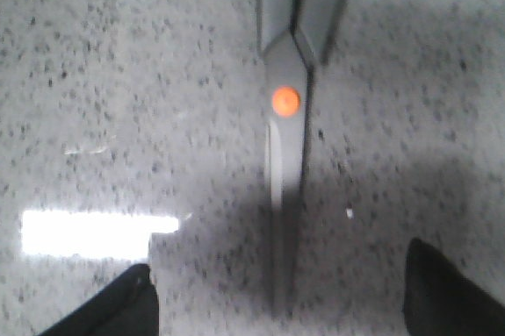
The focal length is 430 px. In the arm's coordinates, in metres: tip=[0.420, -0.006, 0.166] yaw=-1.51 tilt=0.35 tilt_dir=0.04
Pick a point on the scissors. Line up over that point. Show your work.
Scissors: pixel (299, 4)
Where the gripper would land: (285, 256)
Gap right in the picture ≈ 0.008 m
Gap up in the picture ≈ 0.094 m
Picture right, in the arm's axes = (cos(yaw), sin(yaw)) = (cos(-1.51), sin(-1.51)) = (0.061, -0.998)
Picture up, in the arm's axes = (-sin(yaw), cos(yaw)) = (0.998, 0.061)
Move = gap right * picture right + gap up * picture up = 0.008 * (0.061, -0.998) + 0.094 * (0.998, 0.061) = (0.094, -0.002) m
New position = tip + move = (0.420, -0.006) + (0.094, -0.002) = (0.514, -0.008) m
Distance to move = sqrt(0.094^2 + (-0.002)^2) = 0.094 m
Lined up already (within 0.02 m)? 0.094 >= 0.02, so no
